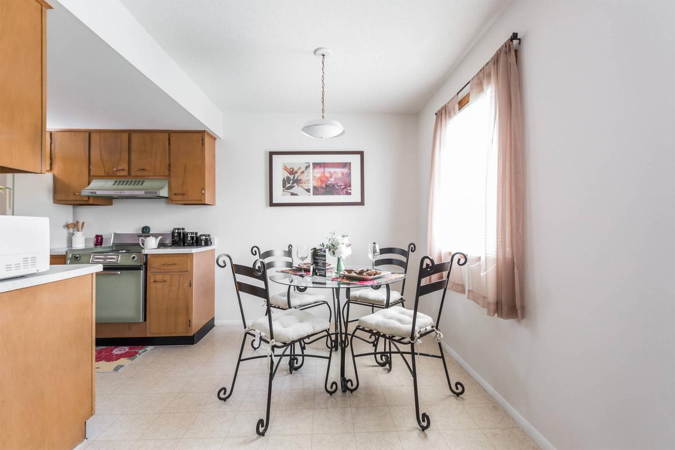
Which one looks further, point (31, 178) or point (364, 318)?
point (31, 178)

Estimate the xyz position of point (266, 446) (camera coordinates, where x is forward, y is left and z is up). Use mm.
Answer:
(1775, 398, -1238)

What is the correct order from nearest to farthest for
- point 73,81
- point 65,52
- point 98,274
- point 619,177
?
point 619,177, point 65,52, point 73,81, point 98,274

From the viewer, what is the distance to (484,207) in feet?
7.66

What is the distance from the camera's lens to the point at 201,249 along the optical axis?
3525mm

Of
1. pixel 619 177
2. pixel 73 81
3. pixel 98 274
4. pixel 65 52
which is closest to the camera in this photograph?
pixel 619 177

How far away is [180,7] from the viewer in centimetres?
207

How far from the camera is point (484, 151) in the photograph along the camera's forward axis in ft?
7.77

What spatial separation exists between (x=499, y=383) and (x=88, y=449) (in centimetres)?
253

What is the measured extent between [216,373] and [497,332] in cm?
224

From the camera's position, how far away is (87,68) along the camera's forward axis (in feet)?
7.34

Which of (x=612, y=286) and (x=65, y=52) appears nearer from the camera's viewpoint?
(x=612, y=286)

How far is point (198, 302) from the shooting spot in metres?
3.50

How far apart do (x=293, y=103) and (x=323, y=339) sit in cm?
273

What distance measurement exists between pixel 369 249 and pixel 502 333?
1153mm

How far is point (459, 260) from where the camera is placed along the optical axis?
7.32 ft

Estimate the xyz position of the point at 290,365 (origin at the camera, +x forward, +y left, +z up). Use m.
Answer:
(2.68, 0.40, -1.18)

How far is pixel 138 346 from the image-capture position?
3303 millimetres

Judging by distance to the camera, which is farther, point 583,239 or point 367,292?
point 367,292

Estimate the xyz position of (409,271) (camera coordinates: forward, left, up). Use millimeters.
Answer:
(4035, -912, -590)

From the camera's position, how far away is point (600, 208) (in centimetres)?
138

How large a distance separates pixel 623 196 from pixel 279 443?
2.07 meters

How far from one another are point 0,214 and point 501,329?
5076mm
